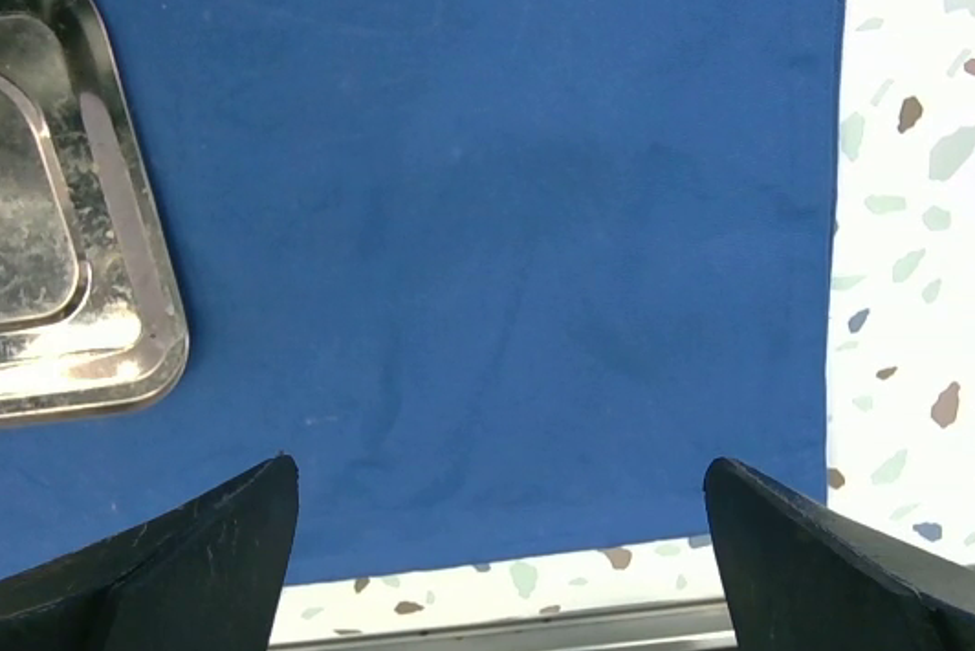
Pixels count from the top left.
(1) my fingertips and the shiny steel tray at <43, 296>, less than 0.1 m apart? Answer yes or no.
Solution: no
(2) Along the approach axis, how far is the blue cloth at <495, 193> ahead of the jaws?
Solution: 14.1 cm
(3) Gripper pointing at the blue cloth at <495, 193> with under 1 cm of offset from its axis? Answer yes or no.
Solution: no
